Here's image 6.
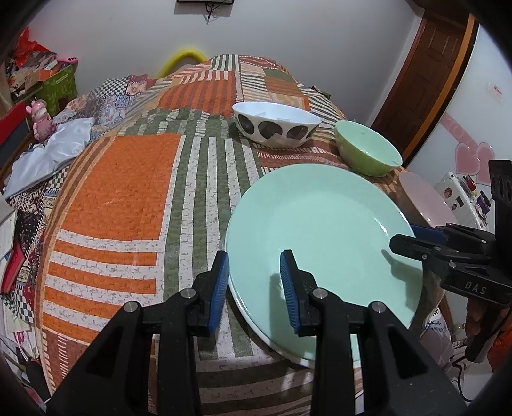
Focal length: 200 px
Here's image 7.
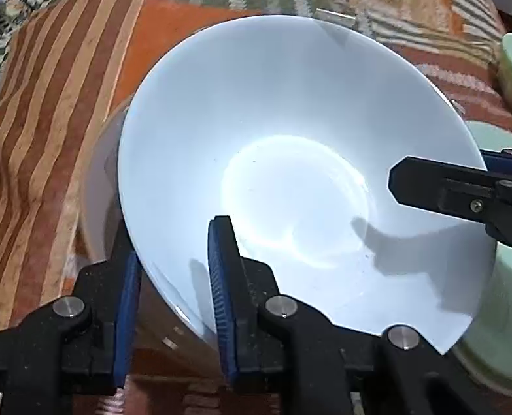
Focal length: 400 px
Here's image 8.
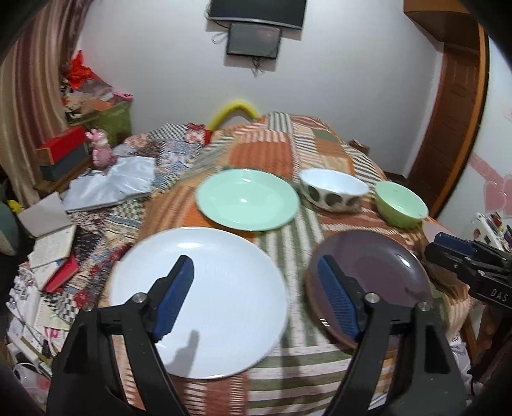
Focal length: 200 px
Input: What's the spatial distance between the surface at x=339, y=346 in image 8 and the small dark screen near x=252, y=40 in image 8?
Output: 1.674 m
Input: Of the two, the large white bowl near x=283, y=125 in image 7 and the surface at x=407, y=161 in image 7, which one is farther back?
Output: the large white bowl near x=283, y=125 in image 7
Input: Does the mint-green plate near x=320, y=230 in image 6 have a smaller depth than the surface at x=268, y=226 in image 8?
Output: yes
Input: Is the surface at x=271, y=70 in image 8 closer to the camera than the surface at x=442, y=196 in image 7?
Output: no
